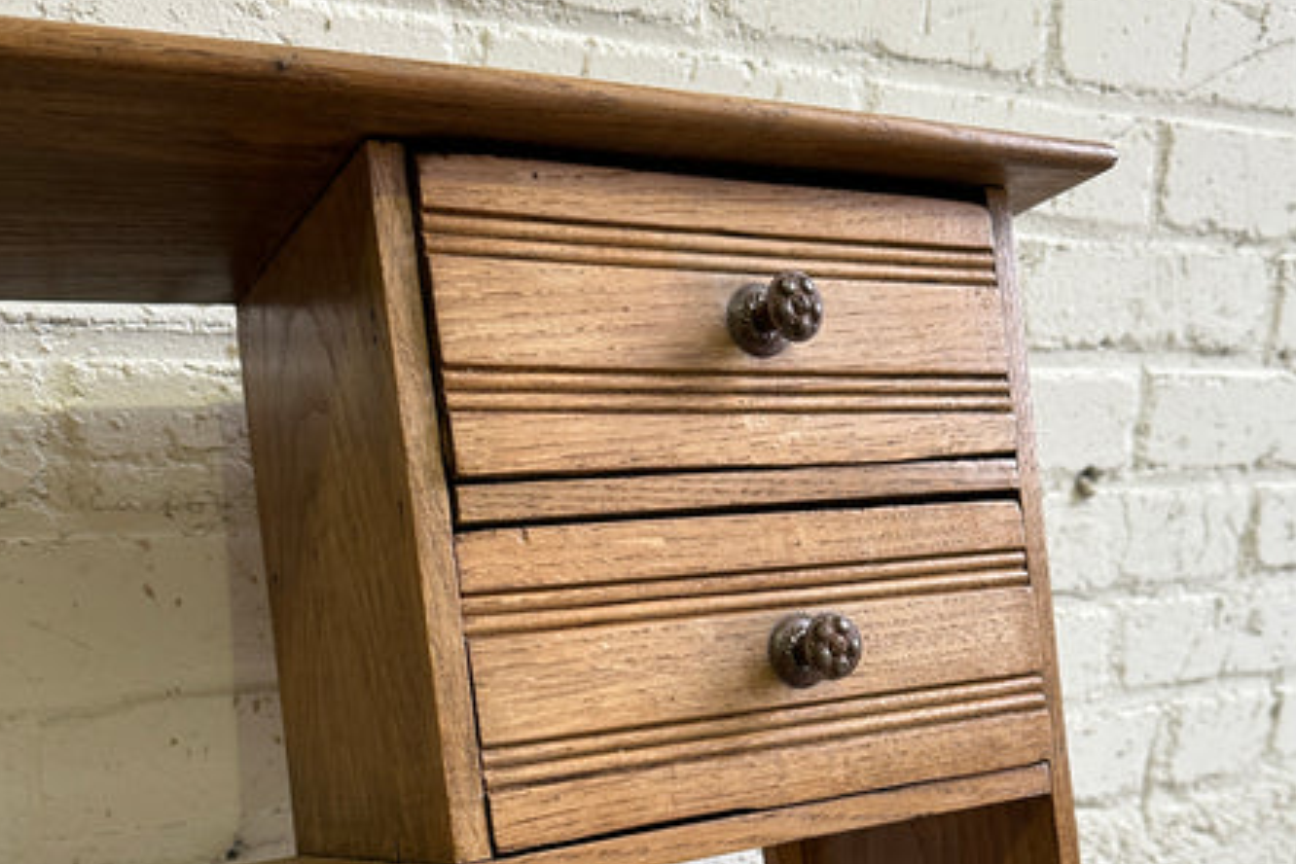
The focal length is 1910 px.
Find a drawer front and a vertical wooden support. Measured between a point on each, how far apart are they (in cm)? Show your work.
Drawer front: at (704, 684), depth ≈ 57.8 cm
Vertical wooden support: at (363, 529), depth ≈ 57.7 cm
Offset across the image ≈ 11.3 cm
Depth offset = 57.8 - 57.7 = 0.1 cm
Total distance = √(offset across the image² + depth offset²) = √(11.3² + 0.1²) = 11.3 cm
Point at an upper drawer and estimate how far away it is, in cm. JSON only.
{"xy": [658, 342], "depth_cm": 57.5}
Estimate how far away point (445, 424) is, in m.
0.55
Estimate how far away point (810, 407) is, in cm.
59.9
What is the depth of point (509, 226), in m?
0.56
